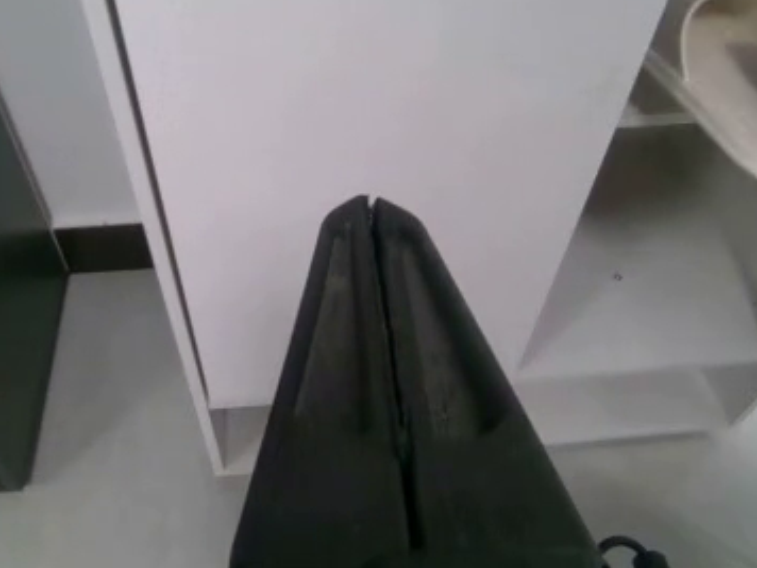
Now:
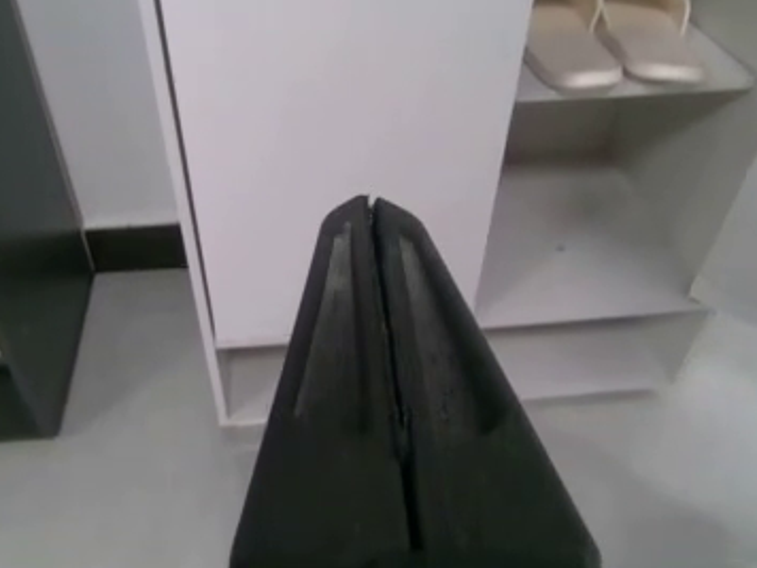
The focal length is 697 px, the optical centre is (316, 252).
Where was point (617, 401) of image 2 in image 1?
[667, 443]
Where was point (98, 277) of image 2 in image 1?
[74, 278]
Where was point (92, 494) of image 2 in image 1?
[69, 558]
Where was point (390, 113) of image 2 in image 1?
[440, 166]
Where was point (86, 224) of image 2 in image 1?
[55, 222]
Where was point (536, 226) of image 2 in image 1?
[589, 246]
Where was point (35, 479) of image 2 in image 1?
[3, 538]
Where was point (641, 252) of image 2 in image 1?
[712, 283]
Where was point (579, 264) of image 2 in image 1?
[640, 299]
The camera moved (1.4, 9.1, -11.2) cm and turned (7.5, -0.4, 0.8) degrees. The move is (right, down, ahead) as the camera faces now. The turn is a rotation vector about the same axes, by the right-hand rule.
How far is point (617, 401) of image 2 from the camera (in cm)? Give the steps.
In image 1: (667, 443)
Lens distortion: small
Corrected for the turn = (667, 443) rotated by (-7.5, 0.4, -0.8) degrees = (693, 541)
Disparity in y = 541 − 401 = 140 px
Pixels from centre = 541 − 252 = 289 px
Depth = (focal length × move down − pixels from centre × move ahead) / disparity = (697 × 9.1 − 289 × (-11.2)) / 140 = (6342.7 − (-3236.8)) / 140 = 9579.5 / 140 = 68.4 cm
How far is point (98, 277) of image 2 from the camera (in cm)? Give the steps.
In image 1: (74, 278)
Lens distortion: small
Corrected for the turn = (74, 278) rotated by (-7.5, 0.4, -0.8) degrees = (77, 374)
Disparity in y = 374 − 277 = 97 px
Pixels from centre = 374 − 252 = 122 px
Depth = (focal length × move down − pixels from centre × move ahead) / disparity = (697 × 9.1 − 122 × (-11.2)) / 97 = (6342.7 − (-1366.4)) / 97 = 7709.1 / 97 = 79.5 cm
